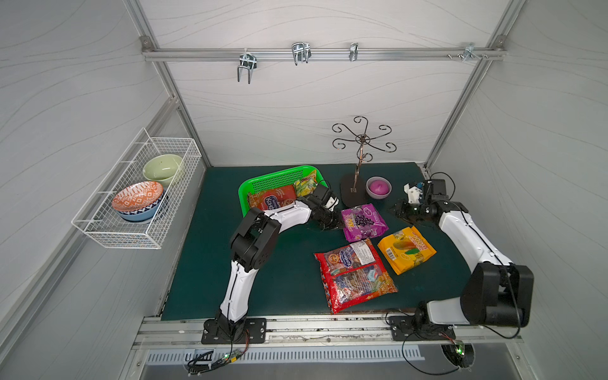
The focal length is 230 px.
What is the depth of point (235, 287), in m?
0.594
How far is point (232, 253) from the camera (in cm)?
56.9
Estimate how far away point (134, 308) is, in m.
0.732
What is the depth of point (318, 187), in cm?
82.1
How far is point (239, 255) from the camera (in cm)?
56.3
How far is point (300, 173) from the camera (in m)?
1.122
